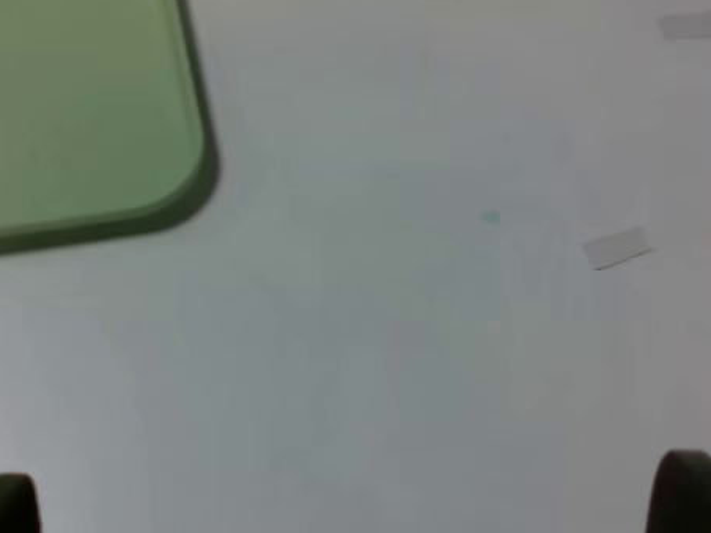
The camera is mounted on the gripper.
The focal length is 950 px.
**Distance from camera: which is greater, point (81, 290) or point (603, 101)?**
point (603, 101)

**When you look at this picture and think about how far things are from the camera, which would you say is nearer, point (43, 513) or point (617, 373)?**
point (43, 513)

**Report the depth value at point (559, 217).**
35.3 cm

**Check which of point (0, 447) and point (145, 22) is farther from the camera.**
point (145, 22)

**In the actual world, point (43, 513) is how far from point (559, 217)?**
20.4 cm

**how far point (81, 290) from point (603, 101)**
21.2 cm

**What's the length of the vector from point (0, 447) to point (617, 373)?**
20.2 cm

